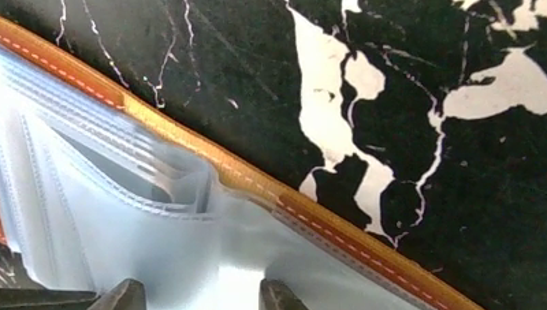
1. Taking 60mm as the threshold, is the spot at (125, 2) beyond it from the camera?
yes
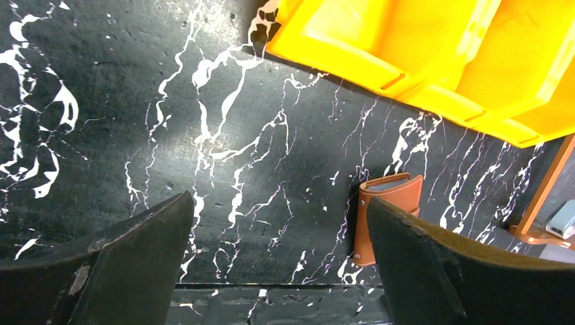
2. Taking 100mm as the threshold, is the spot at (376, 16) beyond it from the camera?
yes
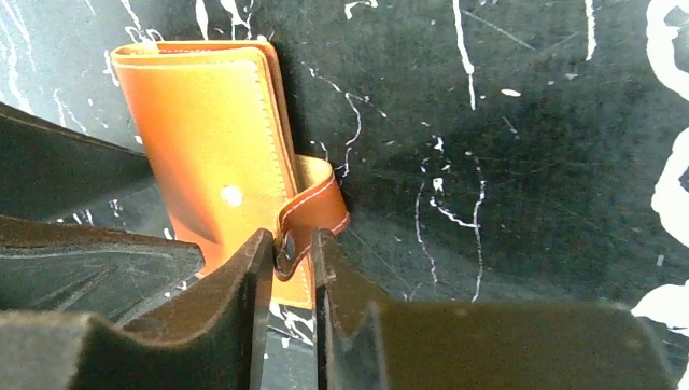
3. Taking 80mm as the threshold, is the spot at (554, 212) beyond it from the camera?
yes
